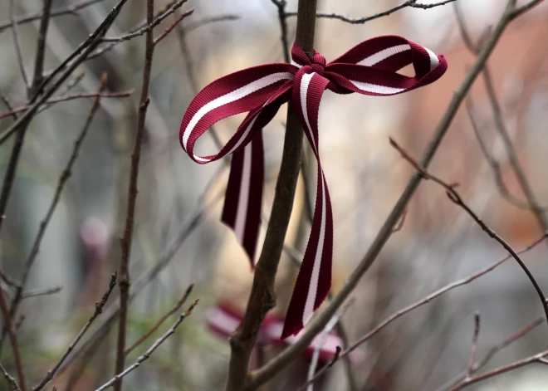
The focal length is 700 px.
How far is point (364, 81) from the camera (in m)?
0.419
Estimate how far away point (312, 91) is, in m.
0.395
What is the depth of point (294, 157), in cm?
42.7
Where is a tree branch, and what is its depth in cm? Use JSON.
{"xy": [161, 320], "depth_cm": 48.4}
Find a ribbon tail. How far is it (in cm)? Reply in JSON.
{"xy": [321, 217], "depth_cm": 41.5}
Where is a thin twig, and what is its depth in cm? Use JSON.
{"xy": [55, 200], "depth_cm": 51.8}
